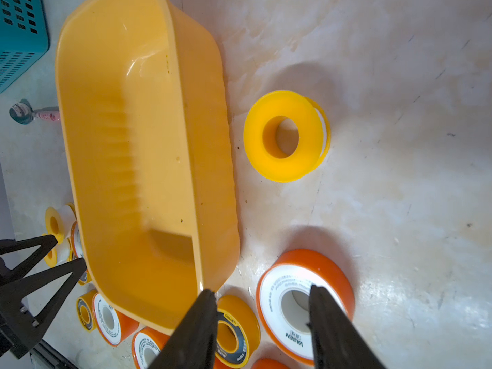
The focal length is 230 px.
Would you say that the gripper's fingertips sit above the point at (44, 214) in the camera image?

no

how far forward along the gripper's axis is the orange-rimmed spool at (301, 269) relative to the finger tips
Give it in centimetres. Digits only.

6

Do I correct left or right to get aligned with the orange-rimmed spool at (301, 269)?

right

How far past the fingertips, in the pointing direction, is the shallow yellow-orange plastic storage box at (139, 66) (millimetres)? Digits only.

209

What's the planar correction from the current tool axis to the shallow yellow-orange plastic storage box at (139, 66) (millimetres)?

138 left; 72 up

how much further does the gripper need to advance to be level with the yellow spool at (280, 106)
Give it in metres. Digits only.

0.09

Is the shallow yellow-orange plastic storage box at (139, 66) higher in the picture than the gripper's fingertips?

yes

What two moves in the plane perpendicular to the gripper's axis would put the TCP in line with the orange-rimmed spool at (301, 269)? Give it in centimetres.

3 right; 4 down

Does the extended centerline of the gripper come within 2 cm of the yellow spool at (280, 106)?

no

